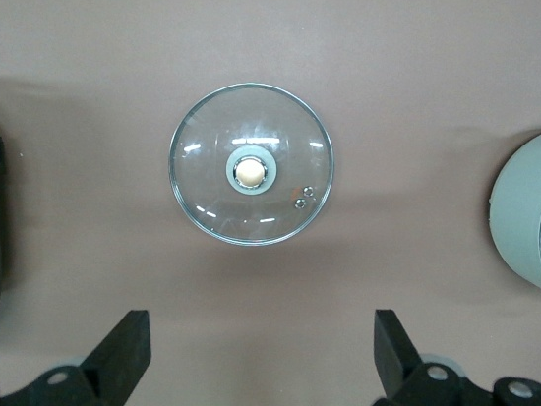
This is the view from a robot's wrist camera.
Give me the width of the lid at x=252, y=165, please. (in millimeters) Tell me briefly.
About 239 millimetres across.
